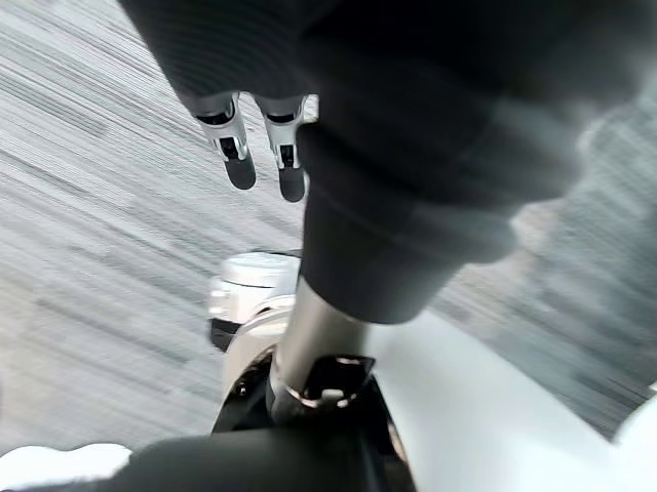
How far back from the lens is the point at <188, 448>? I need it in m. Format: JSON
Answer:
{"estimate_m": 0.08}
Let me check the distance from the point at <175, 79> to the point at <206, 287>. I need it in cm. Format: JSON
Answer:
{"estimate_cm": 57}
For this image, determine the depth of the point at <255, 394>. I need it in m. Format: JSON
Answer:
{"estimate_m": 0.14}
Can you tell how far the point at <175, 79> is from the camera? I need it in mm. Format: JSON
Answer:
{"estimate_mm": 94}
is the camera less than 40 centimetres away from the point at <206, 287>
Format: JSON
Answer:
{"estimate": false}
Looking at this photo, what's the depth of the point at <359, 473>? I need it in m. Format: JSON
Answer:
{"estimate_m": 0.08}
